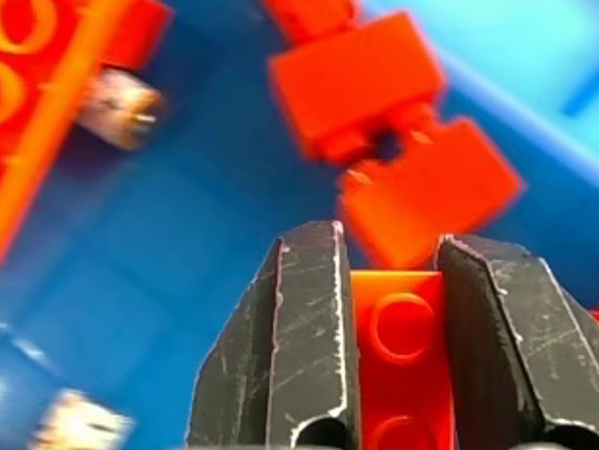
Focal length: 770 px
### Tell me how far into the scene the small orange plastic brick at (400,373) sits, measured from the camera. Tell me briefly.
The distance between the lens and the small orange plastic brick at (400,373) is 10.0 cm.

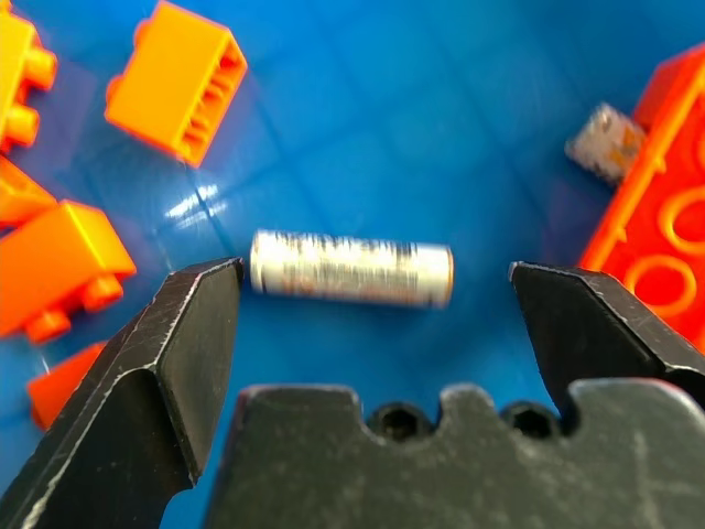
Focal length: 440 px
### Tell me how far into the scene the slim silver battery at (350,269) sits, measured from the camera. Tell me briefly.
The distance between the lens and the slim silver battery at (350,269) is 9.9 cm.

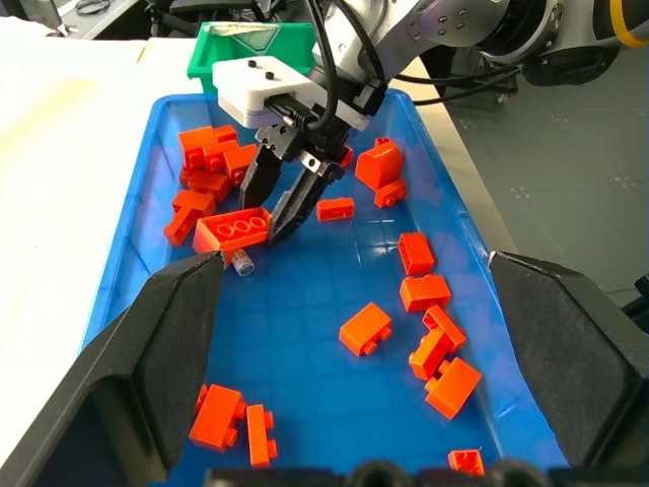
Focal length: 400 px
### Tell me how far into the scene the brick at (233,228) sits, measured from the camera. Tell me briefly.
The distance between the lens and the brick at (233,228) is 28.7 cm.

